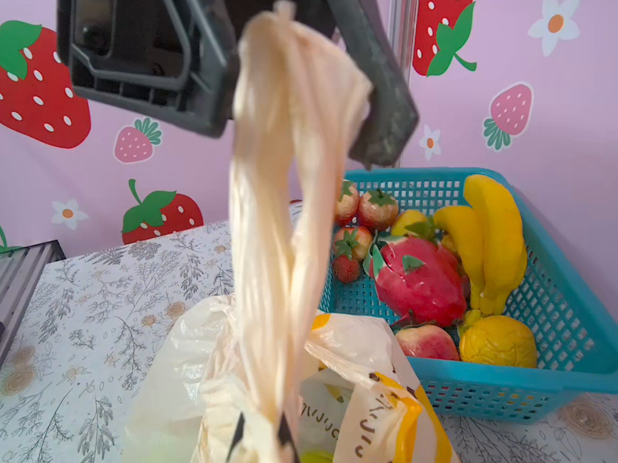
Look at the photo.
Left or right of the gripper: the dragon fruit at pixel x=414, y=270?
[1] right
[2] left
1
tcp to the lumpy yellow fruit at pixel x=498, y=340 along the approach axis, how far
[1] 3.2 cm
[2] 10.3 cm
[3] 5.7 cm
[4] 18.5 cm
4
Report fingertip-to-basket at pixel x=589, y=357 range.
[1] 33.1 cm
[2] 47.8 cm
1
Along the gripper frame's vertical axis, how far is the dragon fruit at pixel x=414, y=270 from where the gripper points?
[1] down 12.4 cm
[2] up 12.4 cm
1
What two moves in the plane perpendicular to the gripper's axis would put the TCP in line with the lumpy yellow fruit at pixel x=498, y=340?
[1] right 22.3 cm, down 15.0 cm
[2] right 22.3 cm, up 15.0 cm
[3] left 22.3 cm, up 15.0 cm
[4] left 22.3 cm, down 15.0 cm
1
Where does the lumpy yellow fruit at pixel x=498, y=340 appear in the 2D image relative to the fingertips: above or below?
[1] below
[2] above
2
